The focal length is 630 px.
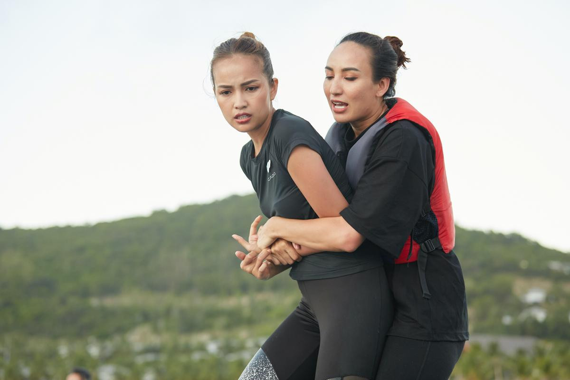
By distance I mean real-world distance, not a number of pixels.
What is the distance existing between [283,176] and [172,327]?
58.9 meters

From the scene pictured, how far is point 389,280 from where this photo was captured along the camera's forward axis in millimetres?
2676

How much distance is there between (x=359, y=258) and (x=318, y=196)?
0.31 m

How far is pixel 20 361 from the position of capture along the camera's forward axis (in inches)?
1699

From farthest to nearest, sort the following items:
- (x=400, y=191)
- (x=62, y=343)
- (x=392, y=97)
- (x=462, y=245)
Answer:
(x=462, y=245)
(x=62, y=343)
(x=392, y=97)
(x=400, y=191)

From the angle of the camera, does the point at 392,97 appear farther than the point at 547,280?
No

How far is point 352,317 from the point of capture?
254 cm

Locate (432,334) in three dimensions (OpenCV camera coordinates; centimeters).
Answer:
(60, 58, 254)

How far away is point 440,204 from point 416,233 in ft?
0.51

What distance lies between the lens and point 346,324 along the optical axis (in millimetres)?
2545

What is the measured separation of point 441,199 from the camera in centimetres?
263

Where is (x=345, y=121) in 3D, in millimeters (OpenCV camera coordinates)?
(272, -308, 2820)

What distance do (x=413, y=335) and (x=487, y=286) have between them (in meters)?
55.7

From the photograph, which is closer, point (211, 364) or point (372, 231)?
point (372, 231)

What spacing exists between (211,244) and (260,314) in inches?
646

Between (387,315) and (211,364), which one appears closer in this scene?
(387,315)

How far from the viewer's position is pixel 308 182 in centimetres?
250

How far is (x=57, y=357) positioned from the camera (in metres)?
43.2

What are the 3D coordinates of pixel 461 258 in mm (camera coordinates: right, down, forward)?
(17797, 6856, 63125)

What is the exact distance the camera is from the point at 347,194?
8.80ft

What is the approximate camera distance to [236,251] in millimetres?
3123

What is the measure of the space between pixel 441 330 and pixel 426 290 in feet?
0.58

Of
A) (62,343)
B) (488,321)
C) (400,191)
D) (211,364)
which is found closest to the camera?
(400,191)
